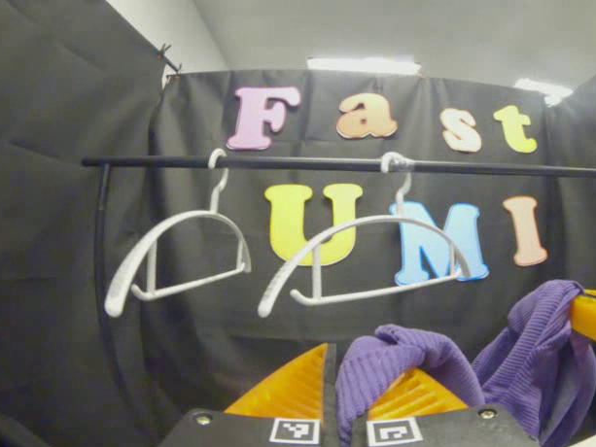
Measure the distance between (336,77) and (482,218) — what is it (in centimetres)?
94.0

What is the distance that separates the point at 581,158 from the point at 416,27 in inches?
73.18

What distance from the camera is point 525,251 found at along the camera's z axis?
2.712 ft

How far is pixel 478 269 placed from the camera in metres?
0.863

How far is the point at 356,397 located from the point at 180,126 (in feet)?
4.640

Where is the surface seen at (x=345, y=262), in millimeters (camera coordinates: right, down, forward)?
(143, 140, 942)

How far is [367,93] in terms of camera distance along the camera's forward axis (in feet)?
3.971

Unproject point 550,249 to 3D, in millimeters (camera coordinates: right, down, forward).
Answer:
(865, 141, 821)

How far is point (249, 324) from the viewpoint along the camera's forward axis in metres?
0.919

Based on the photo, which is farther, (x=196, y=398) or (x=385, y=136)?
(x=385, y=136)

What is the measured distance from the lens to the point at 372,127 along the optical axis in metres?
1.165

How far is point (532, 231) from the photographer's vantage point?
2.751 feet

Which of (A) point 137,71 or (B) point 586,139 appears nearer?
(B) point 586,139

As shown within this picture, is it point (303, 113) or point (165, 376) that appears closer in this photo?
point (165, 376)

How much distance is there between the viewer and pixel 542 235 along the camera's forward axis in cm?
83.6

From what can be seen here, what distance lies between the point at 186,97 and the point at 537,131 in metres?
1.580

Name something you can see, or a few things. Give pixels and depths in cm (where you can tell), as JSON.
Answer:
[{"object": "rail", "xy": [356, 164], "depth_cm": 41.0}, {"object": "purple knitted garment", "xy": [536, 354]}]

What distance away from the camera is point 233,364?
2.925 feet
